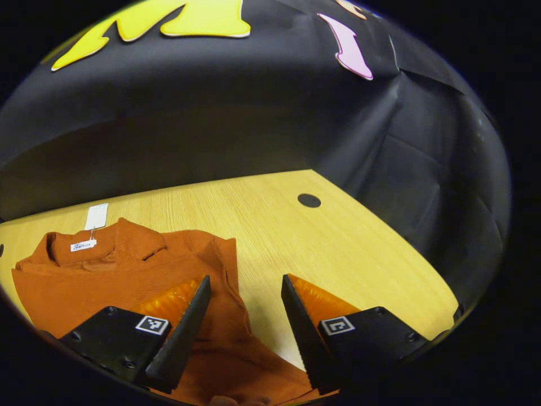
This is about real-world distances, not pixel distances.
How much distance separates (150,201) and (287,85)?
348 millimetres

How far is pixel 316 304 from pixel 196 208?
260 mm

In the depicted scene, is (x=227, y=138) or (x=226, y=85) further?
(x=227, y=138)

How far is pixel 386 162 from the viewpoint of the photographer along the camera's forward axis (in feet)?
1.847

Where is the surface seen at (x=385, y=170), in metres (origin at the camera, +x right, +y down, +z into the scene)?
(0.440, -0.139, 0.577)

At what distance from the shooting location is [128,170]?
22.9 centimetres

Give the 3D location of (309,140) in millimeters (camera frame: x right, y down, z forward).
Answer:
(93, -163, 389)

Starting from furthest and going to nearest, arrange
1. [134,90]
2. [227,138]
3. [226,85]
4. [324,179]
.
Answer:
1. [324,179]
2. [227,138]
3. [226,85]
4. [134,90]

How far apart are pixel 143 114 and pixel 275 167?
0.309 m

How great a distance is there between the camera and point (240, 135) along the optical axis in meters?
0.303

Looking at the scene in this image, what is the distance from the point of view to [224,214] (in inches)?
11.46

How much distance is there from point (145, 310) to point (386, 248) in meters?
0.353

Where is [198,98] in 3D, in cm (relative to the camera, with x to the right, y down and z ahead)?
(-10.1, -17.6, 20.7)

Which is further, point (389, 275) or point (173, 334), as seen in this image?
point (389, 275)

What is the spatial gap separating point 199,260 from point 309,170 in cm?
39.1

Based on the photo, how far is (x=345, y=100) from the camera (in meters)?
0.345

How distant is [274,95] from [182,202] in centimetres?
27.4

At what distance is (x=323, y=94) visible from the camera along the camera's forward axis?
305 mm

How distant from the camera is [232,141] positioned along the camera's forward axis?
12.01 inches

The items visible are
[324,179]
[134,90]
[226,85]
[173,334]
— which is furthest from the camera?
[324,179]

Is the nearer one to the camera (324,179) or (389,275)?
(389,275)

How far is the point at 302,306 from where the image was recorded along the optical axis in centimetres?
9.4

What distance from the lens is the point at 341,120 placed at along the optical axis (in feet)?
1.276
